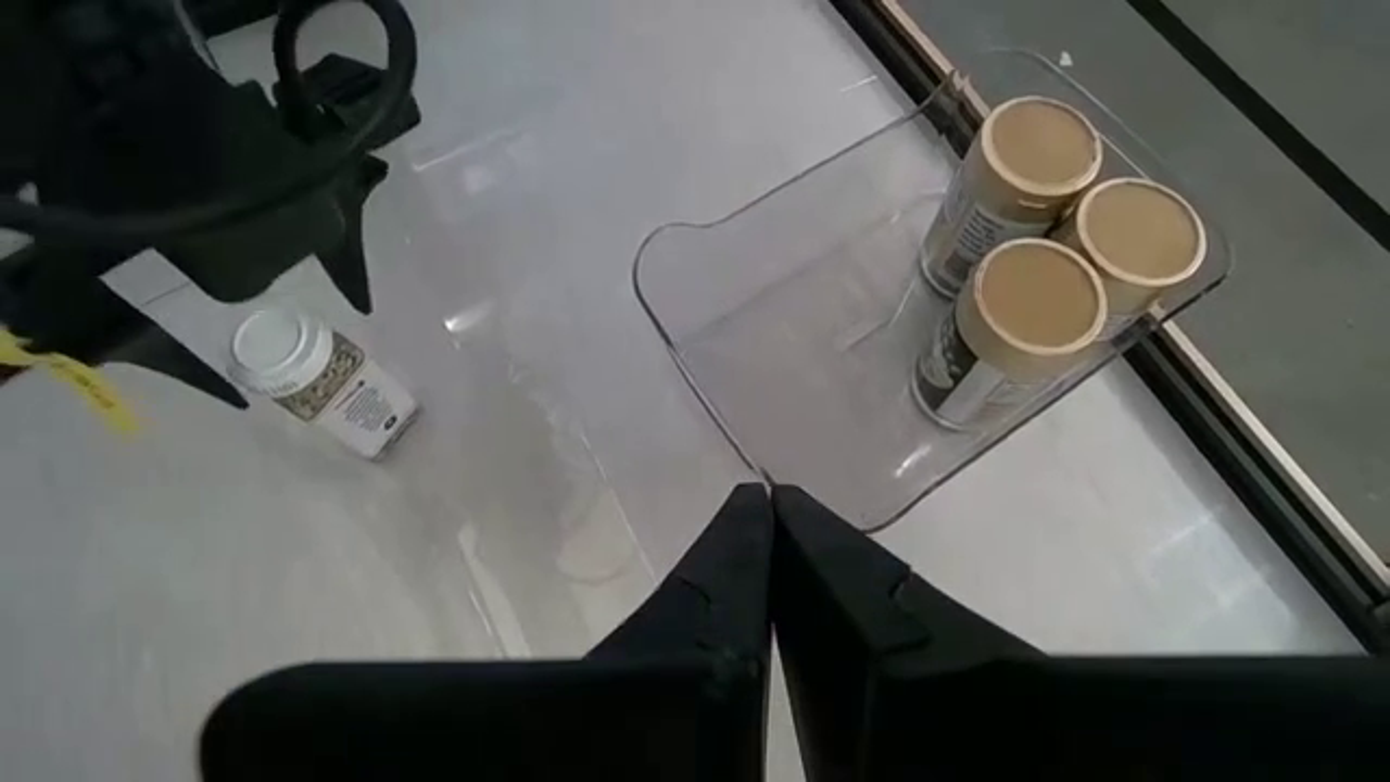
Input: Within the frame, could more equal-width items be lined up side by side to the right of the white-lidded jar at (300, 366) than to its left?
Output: yes
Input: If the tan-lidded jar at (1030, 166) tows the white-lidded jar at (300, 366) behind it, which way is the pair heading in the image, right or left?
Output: right
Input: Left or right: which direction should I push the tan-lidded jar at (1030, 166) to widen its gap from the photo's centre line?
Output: right
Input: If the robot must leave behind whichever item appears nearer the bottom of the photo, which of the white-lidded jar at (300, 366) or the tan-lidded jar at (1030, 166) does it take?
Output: the tan-lidded jar
